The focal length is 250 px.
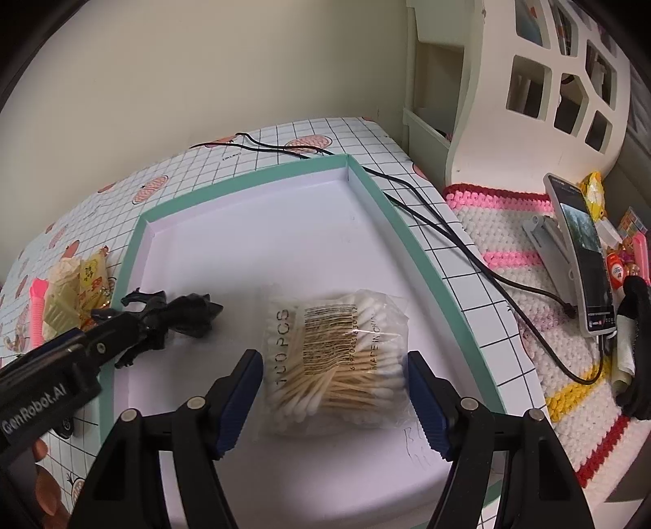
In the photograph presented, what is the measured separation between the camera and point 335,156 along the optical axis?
226 millimetres

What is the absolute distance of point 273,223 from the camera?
213 mm

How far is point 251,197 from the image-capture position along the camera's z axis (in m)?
0.235

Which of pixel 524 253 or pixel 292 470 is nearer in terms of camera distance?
pixel 292 470

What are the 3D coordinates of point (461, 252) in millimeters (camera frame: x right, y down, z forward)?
(110, -29, 188)

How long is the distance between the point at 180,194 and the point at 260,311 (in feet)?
0.757

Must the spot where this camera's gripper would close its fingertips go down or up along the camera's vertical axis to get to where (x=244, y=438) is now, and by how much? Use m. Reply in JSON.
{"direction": "down", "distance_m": 0.050}

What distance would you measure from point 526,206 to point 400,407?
293mm

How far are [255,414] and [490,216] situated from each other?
0.910 feet

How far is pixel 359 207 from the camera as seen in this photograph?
221 millimetres

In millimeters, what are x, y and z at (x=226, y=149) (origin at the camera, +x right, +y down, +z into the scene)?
(-167, -224, 337)

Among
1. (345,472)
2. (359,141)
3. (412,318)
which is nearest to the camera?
(345,472)

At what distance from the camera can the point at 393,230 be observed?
0.181 m

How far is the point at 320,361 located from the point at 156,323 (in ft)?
0.352

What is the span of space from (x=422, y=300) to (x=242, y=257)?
0.140 meters

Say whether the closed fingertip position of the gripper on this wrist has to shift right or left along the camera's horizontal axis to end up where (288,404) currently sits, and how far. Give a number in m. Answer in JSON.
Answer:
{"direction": "left", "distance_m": 0.019}

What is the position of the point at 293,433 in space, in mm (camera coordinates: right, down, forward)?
(-17, 69, 103)

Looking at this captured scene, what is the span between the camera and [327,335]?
11.2cm

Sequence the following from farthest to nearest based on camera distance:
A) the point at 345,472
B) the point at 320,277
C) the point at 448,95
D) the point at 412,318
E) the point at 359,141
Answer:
the point at 448,95 > the point at 359,141 > the point at 320,277 > the point at 412,318 > the point at 345,472

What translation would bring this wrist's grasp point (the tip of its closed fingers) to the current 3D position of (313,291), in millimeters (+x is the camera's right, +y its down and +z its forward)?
(-12, -33, 42)

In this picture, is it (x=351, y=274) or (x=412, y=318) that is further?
(x=351, y=274)

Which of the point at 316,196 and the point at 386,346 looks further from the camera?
the point at 316,196

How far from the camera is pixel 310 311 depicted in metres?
0.121

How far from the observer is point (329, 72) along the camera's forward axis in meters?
0.336

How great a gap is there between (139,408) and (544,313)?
0.327 meters

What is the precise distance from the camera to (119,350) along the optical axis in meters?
0.103

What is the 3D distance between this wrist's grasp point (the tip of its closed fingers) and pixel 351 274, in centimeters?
6.9
